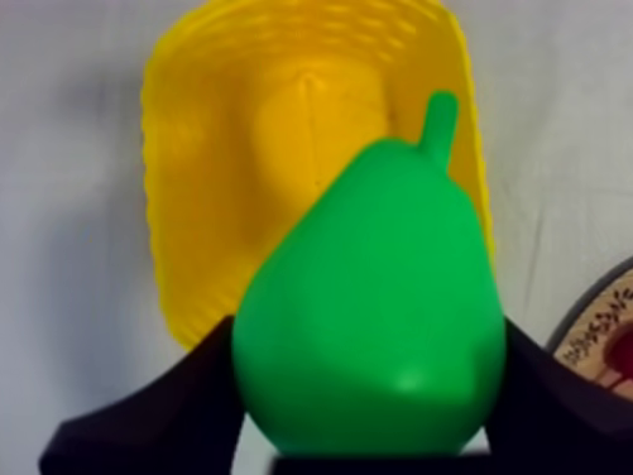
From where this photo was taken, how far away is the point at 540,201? The point at 540,201 sits about 37.5 cm away.
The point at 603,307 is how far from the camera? It's roughly 34.9 cm from the lens.
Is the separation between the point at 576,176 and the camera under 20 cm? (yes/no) no
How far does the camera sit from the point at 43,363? It's 39.8 cm away.
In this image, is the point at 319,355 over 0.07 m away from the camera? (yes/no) yes
